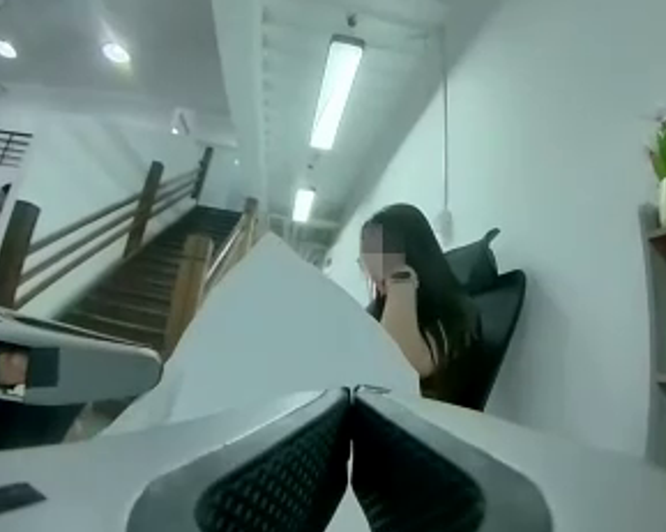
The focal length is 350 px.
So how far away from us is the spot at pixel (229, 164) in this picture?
~3770 mm.
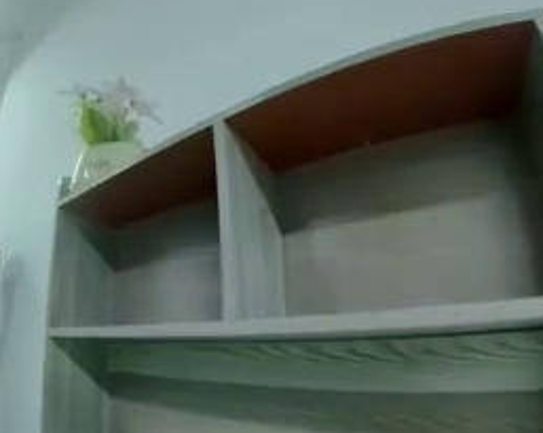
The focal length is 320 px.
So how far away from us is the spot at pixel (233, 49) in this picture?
~594 mm.
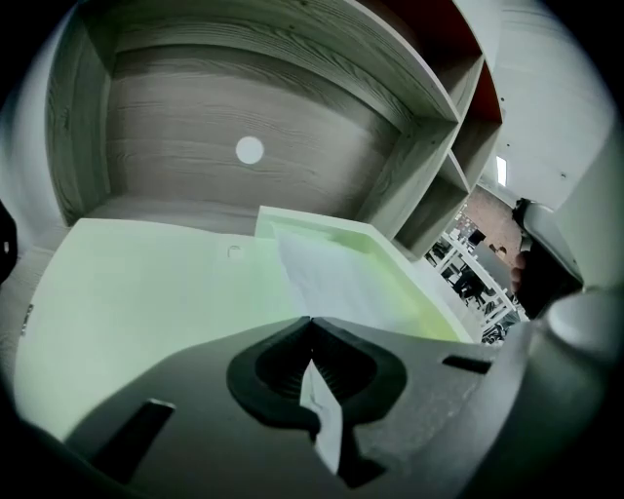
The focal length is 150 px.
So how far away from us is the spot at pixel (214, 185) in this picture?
~251 mm.
